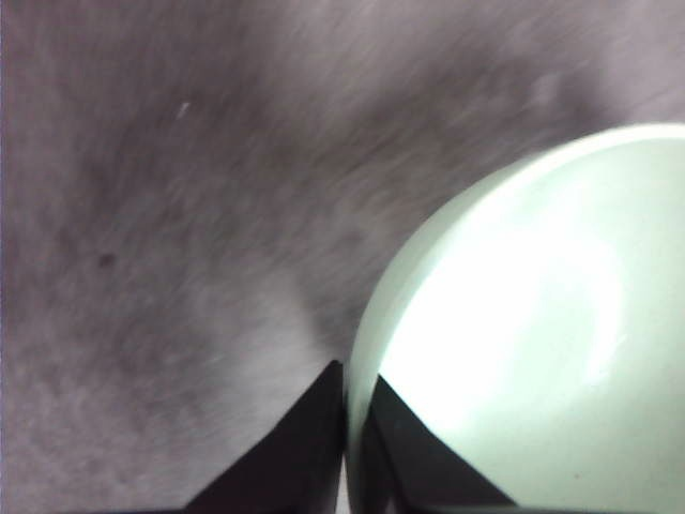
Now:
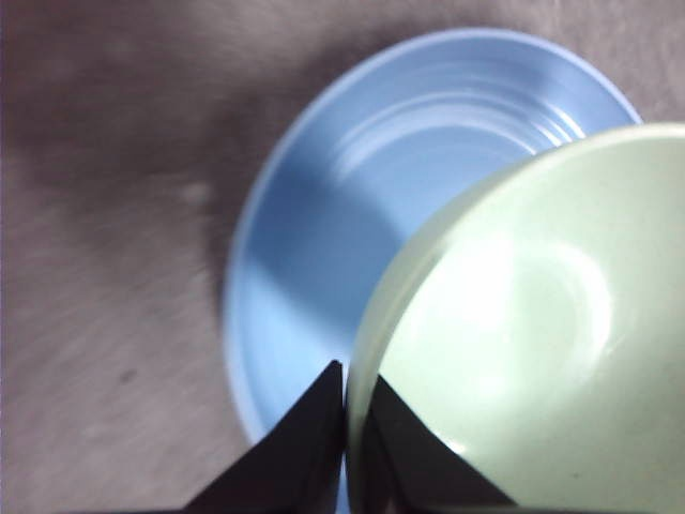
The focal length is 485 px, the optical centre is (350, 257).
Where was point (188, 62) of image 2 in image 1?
out of view
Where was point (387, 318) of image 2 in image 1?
moved
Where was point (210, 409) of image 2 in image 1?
out of view
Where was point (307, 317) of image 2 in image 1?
out of view
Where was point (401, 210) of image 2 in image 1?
out of view
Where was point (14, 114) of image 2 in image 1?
out of view
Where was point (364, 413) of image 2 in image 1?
on the gripper
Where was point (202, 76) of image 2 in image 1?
out of view
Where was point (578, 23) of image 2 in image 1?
out of view
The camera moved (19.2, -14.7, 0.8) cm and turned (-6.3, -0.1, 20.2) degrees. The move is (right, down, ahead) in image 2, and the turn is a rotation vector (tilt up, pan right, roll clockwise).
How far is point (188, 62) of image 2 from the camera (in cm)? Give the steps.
Match in image 1: out of view, so can't triangulate
Depth ≈ 17.6 cm
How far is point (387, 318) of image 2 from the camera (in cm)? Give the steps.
Match in image 1: it moved, so can't triangulate
Depth ≈ 9.4 cm
